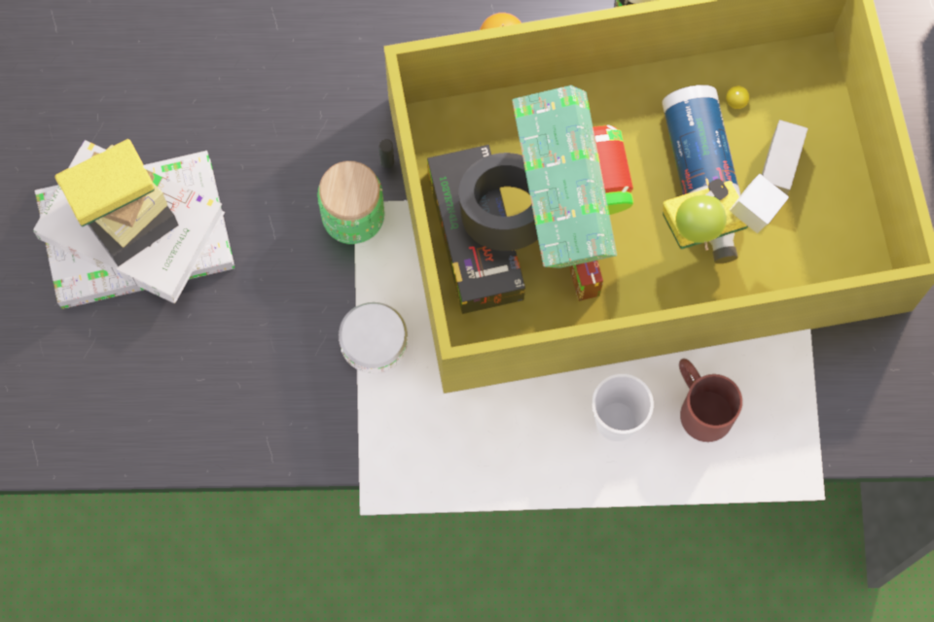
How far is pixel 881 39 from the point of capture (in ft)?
8.078

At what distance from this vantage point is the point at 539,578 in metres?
3.349

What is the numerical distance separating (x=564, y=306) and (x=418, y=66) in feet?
1.151

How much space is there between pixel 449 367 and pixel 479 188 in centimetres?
24.3

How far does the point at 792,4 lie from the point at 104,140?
2.927 ft

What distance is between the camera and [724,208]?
2.417 metres

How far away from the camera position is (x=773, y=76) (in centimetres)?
262.8

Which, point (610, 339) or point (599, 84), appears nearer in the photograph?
point (610, 339)

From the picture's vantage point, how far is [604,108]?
8.578 feet

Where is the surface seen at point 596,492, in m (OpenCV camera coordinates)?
(0.159, 0.222, 2.479)

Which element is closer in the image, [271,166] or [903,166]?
[903,166]

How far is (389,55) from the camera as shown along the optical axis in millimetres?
2453

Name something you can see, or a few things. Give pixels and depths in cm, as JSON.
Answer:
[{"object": "block", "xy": [758, 203], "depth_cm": 242.4}]

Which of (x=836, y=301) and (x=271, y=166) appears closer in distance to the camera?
(x=836, y=301)

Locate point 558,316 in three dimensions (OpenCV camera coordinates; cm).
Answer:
(11.5, 0.7, 253.7)

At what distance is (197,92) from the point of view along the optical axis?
8.602ft

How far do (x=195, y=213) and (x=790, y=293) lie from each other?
0.737 m

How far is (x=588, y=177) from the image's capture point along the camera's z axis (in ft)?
7.727
